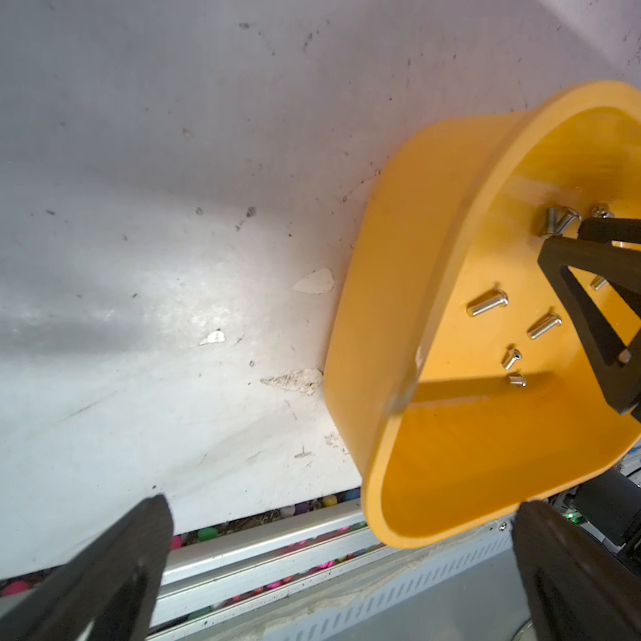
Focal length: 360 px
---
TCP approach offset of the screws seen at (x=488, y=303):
123 millimeters
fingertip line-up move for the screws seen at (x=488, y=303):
Right 80 millimeters / up 2 millimeters
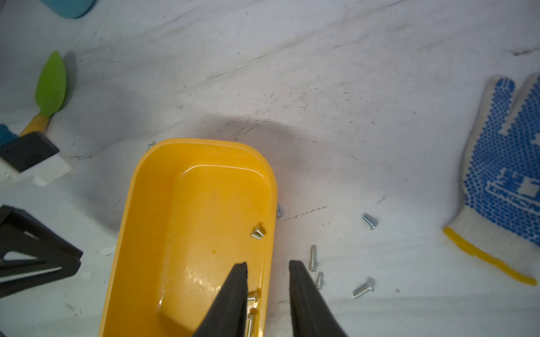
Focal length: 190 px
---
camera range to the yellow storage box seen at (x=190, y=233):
256 millimeters
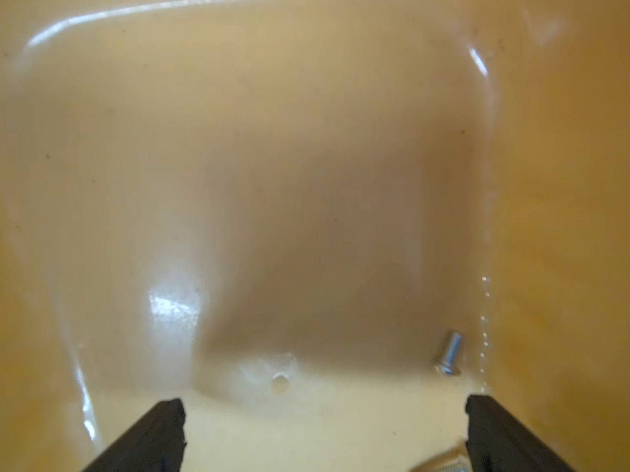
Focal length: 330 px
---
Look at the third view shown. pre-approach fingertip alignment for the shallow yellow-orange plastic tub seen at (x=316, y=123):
Left 2 millimeters / up 72 millimeters
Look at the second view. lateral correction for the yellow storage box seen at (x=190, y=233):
Left 105 millimeters
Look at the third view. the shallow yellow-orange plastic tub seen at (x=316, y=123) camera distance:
96 millimeters
